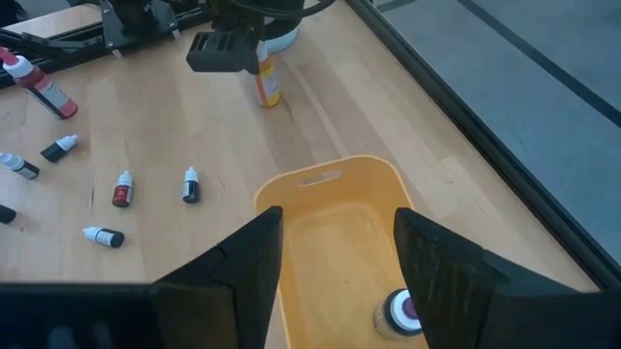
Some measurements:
Question: Q: how far are the fingertips from the yellow tray at (334, 209)? Report lengths in cm.
Answer: 26.4 cm.

